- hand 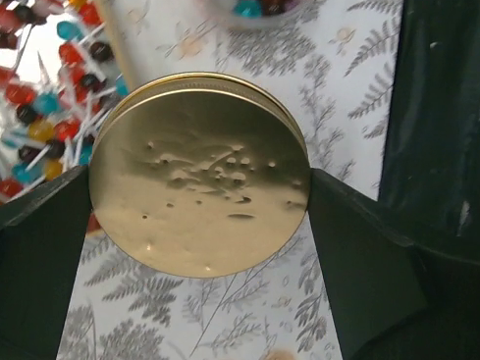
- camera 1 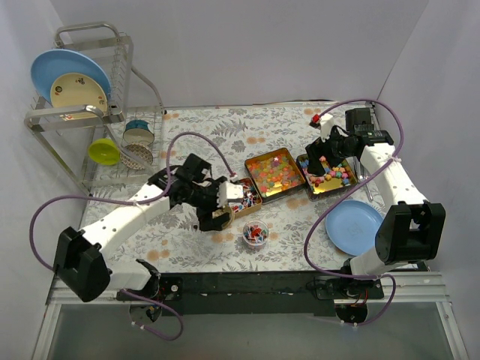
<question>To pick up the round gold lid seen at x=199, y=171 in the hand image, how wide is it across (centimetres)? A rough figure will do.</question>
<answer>8</answer>
